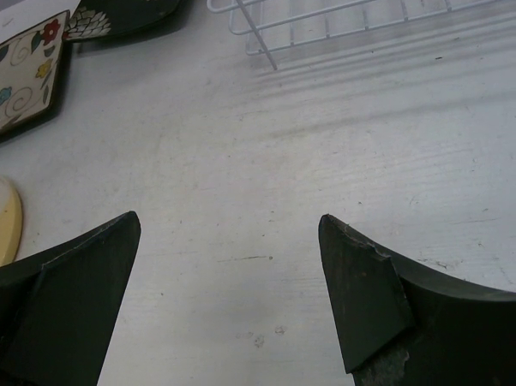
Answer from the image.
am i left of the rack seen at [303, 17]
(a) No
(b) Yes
b

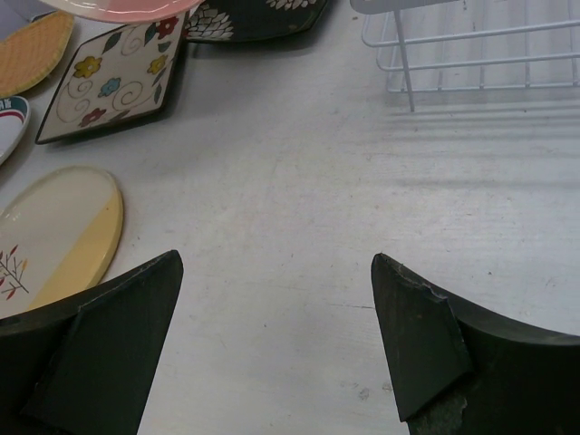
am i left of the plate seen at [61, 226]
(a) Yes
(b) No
b

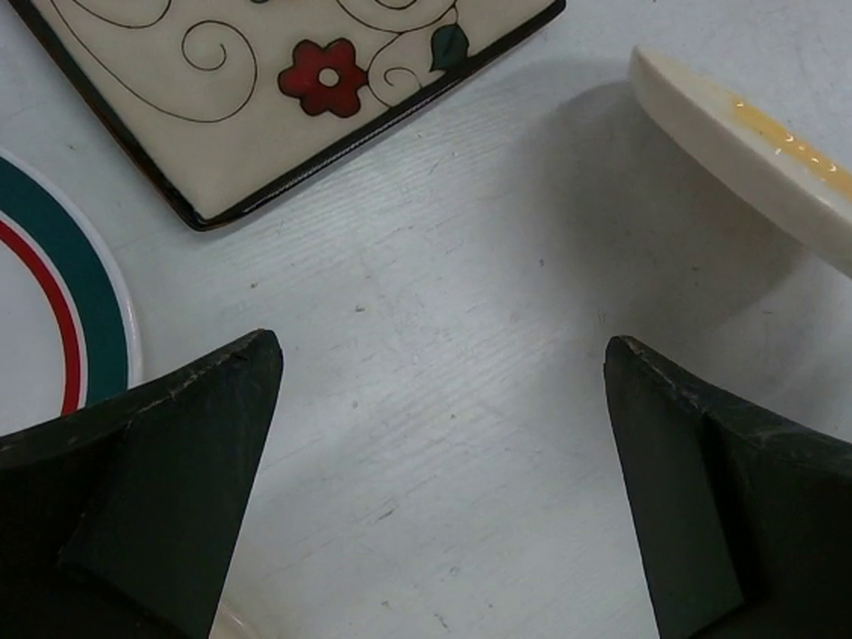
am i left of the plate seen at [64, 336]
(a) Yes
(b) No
b

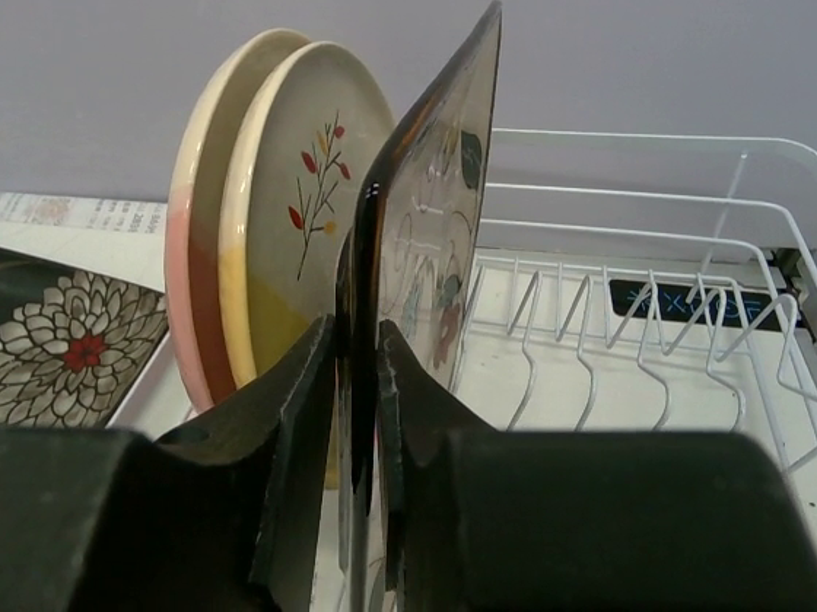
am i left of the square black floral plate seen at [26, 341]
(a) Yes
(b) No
b

